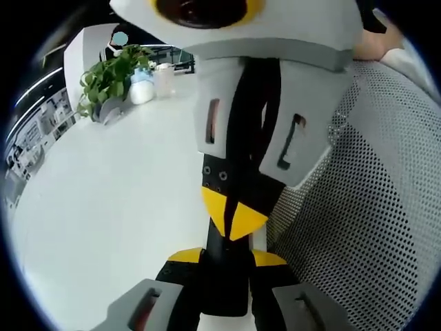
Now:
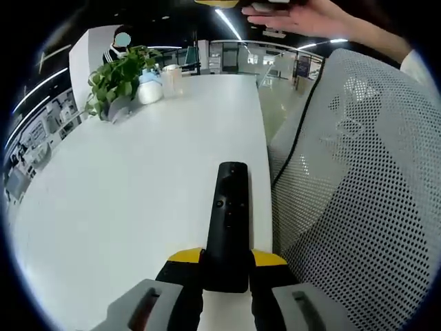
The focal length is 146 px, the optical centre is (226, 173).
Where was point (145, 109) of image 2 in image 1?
[136, 109]
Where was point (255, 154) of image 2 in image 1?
hidden
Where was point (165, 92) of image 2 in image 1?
[157, 91]
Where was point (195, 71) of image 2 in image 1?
[189, 69]
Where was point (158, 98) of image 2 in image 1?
[150, 98]
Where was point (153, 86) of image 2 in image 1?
[145, 86]
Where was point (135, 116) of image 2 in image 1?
[127, 117]
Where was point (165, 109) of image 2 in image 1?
[157, 109]
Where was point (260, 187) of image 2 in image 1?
hidden
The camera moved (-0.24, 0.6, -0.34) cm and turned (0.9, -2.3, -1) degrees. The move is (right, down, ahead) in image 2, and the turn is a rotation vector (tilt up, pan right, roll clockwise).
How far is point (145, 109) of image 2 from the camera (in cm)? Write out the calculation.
Match in image 1: (136, 109)
Lens distortion: too large to triangulate
Depth by eye ≈ 43.8 cm
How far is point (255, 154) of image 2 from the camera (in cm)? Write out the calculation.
Match in image 1: hidden, so can't triangulate
Depth by eye ≈ 22.2 cm
